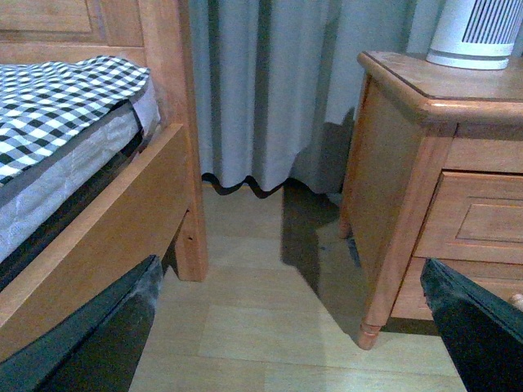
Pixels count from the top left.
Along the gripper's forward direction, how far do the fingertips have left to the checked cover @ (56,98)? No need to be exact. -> 0.27 m
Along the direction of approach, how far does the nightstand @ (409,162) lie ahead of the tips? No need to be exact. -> 0.32 m
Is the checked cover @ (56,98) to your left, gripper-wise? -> yes
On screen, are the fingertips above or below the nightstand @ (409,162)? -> below
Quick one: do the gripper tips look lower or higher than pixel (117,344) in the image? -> higher
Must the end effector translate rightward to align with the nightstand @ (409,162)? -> yes
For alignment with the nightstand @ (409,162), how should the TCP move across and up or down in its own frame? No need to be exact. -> right by 0.19 m, down by 0.10 m
